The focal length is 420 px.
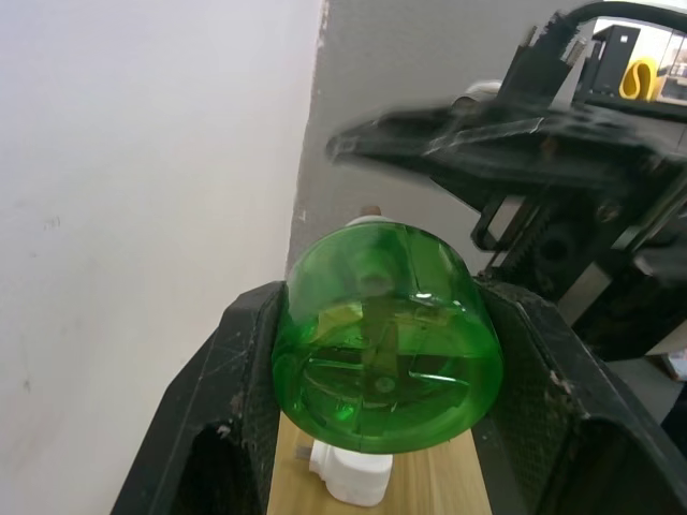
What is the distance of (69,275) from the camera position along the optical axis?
0.732 ft

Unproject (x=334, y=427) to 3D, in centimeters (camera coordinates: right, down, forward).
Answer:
(-0.2, 3.4, 8.1)

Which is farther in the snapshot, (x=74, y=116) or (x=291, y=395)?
(x=74, y=116)

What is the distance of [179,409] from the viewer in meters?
0.061

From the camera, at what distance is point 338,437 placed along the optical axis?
0.082 m

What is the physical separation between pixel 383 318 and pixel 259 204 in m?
0.481

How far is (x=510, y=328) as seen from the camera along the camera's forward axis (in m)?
0.076

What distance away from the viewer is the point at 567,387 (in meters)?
0.060

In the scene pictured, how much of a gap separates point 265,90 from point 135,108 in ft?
0.841

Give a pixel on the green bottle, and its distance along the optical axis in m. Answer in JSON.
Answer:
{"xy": [388, 342], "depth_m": 0.075}

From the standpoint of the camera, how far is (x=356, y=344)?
75 millimetres

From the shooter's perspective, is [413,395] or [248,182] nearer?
[413,395]

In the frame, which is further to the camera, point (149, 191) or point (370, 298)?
point (149, 191)

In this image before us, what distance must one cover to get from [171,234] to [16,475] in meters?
0.175

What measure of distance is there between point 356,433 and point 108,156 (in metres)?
0.228

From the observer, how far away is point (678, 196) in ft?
0.319

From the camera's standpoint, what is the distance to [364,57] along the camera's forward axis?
0.623 metres

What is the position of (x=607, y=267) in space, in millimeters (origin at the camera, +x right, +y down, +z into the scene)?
(71, 4, 112)
